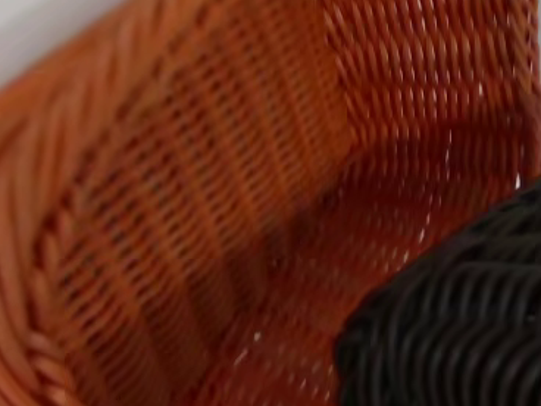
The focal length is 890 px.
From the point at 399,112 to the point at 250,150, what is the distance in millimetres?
90

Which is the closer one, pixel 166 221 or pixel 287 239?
pixel 166 221

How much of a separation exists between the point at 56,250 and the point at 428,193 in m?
0.276

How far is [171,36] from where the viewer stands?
18.5 cm

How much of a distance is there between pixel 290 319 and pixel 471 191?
0.354ft

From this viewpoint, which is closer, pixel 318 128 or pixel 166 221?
pixel 166 221

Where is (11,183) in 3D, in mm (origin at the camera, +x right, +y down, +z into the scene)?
(-41, -3, 148)

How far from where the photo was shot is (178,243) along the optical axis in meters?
0.313

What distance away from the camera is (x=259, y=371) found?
342 mm

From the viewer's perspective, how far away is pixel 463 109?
39.3 cm

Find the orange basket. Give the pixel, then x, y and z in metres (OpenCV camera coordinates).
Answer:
[215,265], at (-0.020, 0.023, 0.332)

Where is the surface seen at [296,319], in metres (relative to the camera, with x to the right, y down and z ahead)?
(0.010, 0.047, 0.358)

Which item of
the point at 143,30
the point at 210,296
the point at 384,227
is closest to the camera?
the point at 143,30

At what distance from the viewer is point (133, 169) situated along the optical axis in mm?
290

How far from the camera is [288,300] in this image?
365 millimetres

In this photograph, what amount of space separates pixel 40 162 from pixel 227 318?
199 mm

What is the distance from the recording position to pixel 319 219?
396mm

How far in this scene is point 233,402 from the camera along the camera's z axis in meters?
0.333
